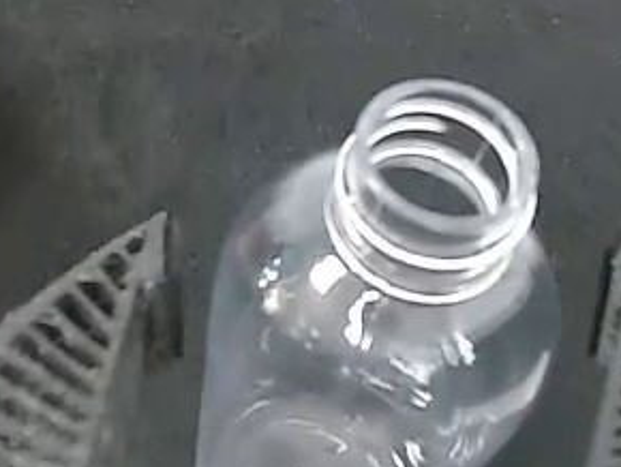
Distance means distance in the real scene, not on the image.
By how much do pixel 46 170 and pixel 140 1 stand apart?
56mm

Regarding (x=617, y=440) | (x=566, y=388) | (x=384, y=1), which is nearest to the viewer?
(x=617, y=440)

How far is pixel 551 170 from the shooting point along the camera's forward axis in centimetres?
23.0

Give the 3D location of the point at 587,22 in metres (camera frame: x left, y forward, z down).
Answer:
(-0.074, 0.258, -0.056)

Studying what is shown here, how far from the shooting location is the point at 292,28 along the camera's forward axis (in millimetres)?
242

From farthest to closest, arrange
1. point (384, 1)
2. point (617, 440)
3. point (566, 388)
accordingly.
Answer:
point (384, 1) > point (566, 388) > point (617, 440)

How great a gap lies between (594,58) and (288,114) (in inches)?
3.31

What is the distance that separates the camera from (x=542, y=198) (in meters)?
0.23

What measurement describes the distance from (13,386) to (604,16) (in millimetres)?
206

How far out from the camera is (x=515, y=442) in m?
0.20

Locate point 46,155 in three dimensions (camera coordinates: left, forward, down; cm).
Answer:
(5.9, 21.3, -1.7)

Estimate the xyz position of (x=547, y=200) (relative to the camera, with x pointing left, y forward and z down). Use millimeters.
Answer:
(-54, 225, -8)

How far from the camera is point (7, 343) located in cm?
10.8

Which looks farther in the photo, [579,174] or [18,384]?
[579,174]

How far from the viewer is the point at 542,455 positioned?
0.20 m

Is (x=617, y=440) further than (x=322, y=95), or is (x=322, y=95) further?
(x=322, y=95)

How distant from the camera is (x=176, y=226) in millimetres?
209

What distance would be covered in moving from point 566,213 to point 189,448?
10.0 centimetres

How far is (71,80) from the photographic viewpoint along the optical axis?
0.22 metres

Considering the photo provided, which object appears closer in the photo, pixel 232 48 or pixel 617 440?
pixel 617 440

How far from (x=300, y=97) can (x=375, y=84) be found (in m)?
0.02

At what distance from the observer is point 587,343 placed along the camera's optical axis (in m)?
0.20
